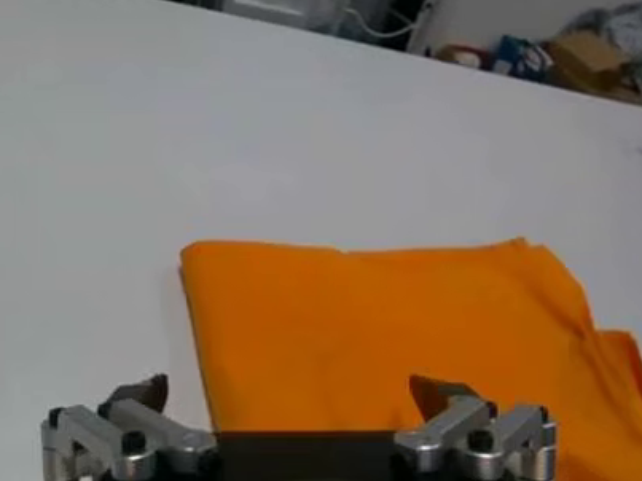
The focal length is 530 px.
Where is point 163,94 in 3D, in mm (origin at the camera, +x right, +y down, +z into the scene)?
(-128, -118, 416)

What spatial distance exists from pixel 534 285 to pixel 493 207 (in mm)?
117

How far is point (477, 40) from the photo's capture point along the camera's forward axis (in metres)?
2.45

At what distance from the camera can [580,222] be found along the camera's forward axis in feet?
1.68

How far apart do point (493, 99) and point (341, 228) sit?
15.54 inches

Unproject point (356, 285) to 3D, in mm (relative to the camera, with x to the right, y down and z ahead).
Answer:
(20, 27, 316)

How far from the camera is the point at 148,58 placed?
45.0 cm

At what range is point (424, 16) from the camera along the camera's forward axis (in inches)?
76.39

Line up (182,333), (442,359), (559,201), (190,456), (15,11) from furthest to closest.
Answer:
(559,201)
(15,11)
(442,359)
(182,333)
(190,456)

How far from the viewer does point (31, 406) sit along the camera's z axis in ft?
0.67

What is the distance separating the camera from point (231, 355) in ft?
0.82

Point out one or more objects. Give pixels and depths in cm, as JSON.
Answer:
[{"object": "shirt", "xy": [419, 344], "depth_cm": 30.5}]

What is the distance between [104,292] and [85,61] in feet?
0.79

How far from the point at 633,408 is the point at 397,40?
188.1 cm

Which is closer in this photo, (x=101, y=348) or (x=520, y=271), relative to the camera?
(x=101, y=348)

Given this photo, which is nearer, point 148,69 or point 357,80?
point 148,69

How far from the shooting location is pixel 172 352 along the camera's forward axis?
0.25m

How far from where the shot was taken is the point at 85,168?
1.049ft
